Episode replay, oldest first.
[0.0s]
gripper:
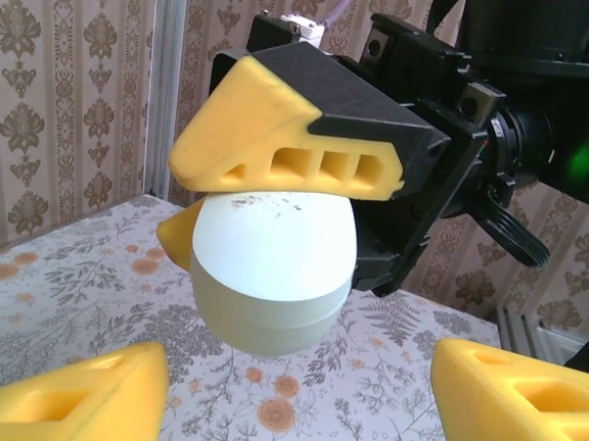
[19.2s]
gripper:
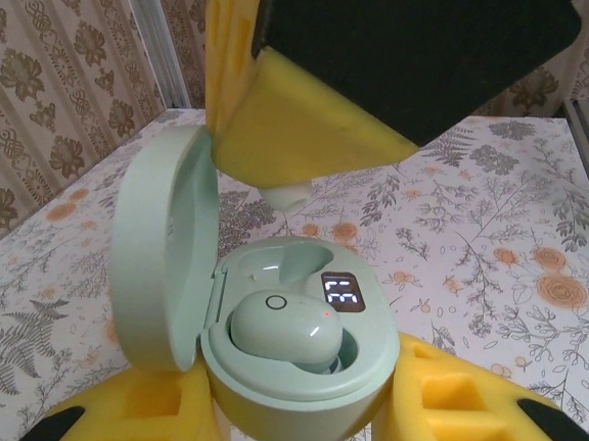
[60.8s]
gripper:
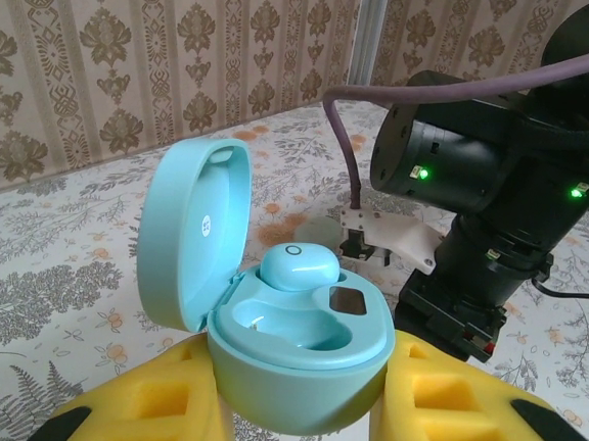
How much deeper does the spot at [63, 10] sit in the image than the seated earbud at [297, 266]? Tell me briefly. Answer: Roughly 0.377 m.
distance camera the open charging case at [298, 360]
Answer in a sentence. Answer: I'd estimate 0.068 m.
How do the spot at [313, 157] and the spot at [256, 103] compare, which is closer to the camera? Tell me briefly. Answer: The spot at [313, 157], it seems.
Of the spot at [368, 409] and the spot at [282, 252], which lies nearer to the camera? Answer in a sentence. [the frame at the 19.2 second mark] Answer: The spot at [368, 409] is nearer the lens.
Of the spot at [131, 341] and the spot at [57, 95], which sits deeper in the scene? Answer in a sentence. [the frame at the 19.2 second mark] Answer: The spot at [57, 95] is further.
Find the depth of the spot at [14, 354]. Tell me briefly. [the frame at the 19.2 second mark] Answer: Maybe 0.374 m.
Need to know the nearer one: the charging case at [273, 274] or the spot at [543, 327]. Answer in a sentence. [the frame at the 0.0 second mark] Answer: The charging case at [273, 274] is in front.
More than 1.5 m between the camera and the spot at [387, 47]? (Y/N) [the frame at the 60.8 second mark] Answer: N
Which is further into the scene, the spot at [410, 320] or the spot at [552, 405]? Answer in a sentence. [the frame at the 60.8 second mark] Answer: The spot at [552, 405] is the farther one.
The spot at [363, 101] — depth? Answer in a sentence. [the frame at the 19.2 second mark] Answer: It's roughly 0.061 m from the lens.
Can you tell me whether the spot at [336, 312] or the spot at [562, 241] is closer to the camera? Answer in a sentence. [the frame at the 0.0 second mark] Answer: It looks like the spot at [336, 312] is nearer.
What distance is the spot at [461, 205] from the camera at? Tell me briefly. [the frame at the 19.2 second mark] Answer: 0.459 m from the camera.
